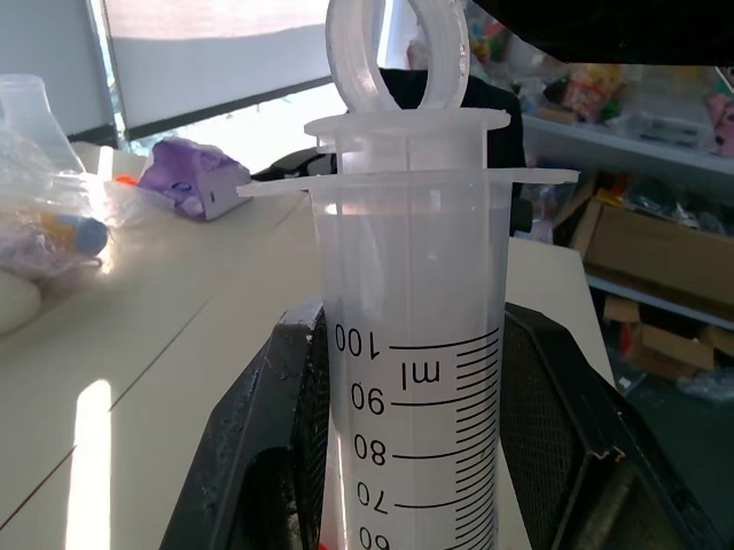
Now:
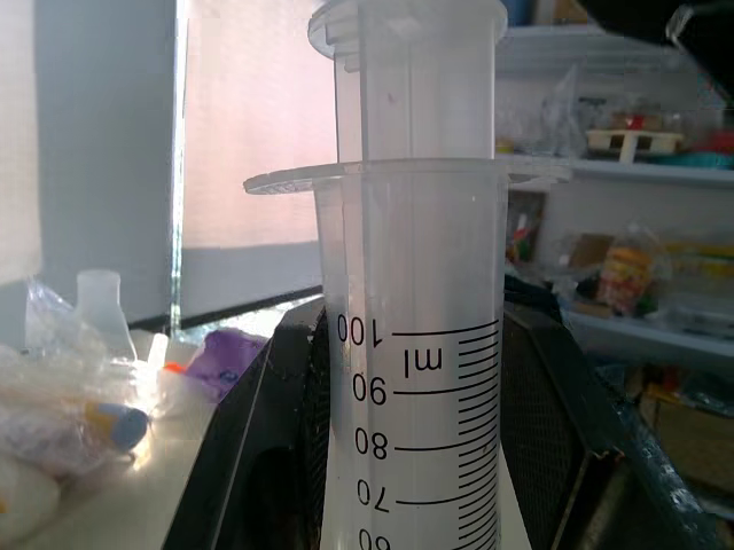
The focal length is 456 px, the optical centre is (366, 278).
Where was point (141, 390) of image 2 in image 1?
[94, 201]
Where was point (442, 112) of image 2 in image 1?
moved
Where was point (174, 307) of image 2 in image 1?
[118, 118]
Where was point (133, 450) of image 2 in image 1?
[98, 256]
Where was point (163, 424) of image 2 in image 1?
[123, 232]
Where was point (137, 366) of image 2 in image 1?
[85, 178]
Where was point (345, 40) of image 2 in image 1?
moved
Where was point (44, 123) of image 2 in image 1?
out of view
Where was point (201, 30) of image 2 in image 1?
out of view
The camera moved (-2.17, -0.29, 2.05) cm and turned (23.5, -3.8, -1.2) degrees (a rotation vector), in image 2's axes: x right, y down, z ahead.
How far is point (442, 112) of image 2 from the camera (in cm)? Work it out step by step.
In image 1: it moved, so can't triangulate
Estimated depth ≈ 8.0 cm
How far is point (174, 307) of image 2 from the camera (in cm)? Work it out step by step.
In image 1: (118, 118)
Lens distortion: small
Without the rotation = (118, 118) rotated by (-23.5, 3.8, 1.2) degrees = (169, 309)
Parallax in x = 169 - 174 = -5 px, too small to triangulate
Estimated depth ≈ 101.4 cm
